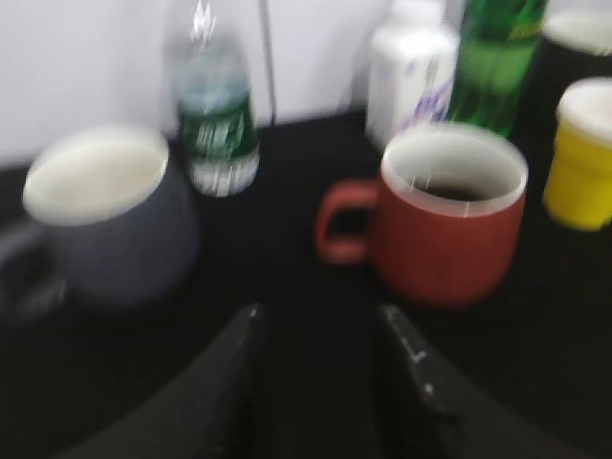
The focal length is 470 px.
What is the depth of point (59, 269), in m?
0.27
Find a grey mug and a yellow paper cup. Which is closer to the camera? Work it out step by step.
Grey mug: at (105, 220), depth ~ 24.1 cm
Yellow paper cup: at (581, 153), depth ~ 31.0 cm
Depths: 24.1 < 31.0
Answer: grey mug
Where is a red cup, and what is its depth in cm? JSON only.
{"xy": [445, 224], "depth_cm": 24.2}
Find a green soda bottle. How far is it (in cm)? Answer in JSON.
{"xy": [496, 56], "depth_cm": 36.5}
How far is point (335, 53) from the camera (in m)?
0.44
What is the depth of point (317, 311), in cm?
28.9
